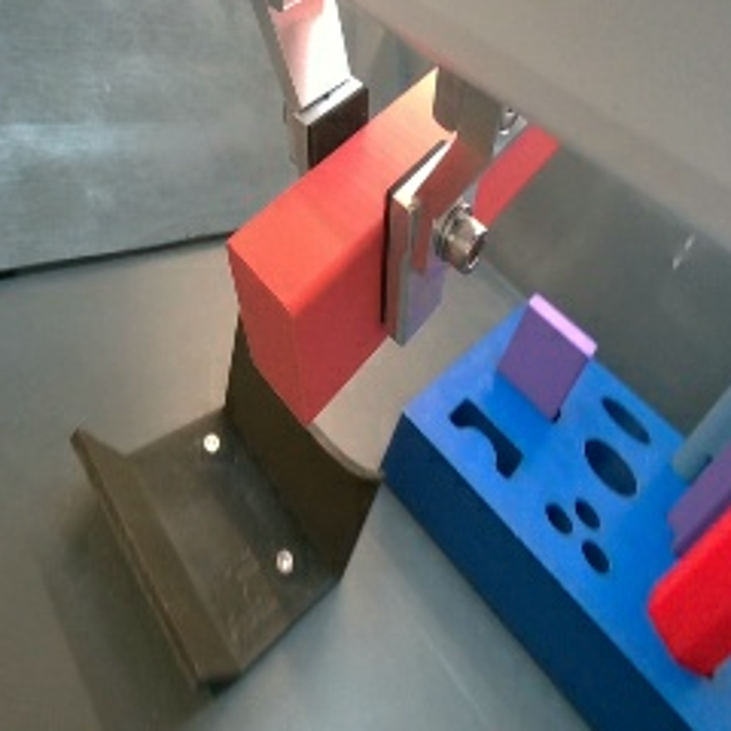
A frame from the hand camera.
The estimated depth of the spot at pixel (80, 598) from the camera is 9 inches.
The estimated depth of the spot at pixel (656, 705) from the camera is 10 inches.
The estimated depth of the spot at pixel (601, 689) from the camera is 11 inches.
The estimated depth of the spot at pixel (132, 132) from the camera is 16 inches.
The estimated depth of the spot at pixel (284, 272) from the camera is 5 inches.
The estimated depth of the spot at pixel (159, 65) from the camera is 16 inches.
